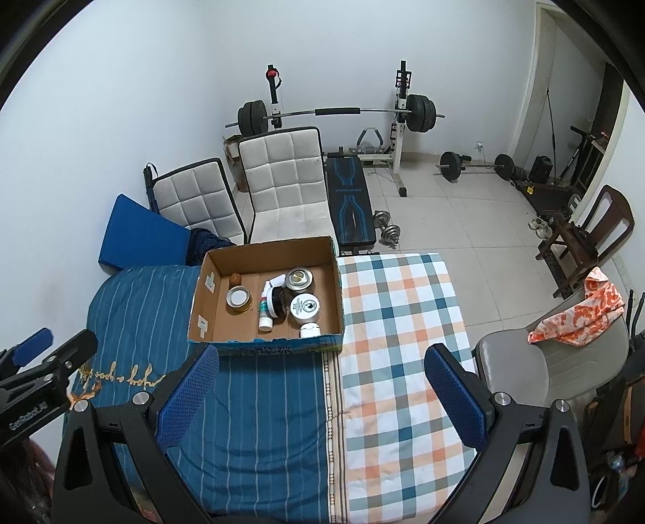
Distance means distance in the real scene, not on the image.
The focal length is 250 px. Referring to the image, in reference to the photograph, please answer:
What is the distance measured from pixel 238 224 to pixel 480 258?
1571 millimetres

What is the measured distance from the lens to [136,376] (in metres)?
0.499

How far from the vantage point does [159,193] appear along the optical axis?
0.933m

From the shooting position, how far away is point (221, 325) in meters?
0.583

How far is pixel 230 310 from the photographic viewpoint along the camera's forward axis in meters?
0.605

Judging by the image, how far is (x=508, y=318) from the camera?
121.4cm

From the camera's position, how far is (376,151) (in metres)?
2.038

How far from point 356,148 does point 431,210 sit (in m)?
0.857

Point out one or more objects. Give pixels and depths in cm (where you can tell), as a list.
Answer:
- small white jar (309, 330): 53.8 cm
- white-lidded jar (304, 307): 55.3 cm
- checked quilt (395, 330): 54.8 cm
- silver tin (299, 278): 58.1 cm
- open cardboard box (335, 283)
- grey chair (524, 362): 67.8 cm

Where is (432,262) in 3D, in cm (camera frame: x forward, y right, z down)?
(64.5, 31.2, -3.1)

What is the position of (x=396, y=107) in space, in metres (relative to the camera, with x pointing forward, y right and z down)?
(1.531, 0.585, -1.271)

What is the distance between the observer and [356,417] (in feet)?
1.463

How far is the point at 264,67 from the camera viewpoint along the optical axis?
1.415 metres

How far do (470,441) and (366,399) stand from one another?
1.492ft

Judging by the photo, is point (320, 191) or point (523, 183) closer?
point (320, 191)

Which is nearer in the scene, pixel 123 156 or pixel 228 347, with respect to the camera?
pixel 228 347

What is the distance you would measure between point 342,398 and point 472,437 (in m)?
0.459

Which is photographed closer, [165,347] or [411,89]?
[165,347]
